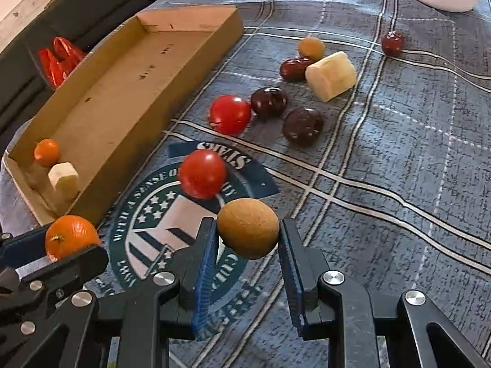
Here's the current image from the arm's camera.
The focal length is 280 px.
(1) Of the brown kiwi and the dark sofa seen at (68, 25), which sits deeper in the scene?
Solution: That's the dark sofa.
(2) teleop here, will the brown kiwi fit between the pads at 5 cm open?
Solution: yes
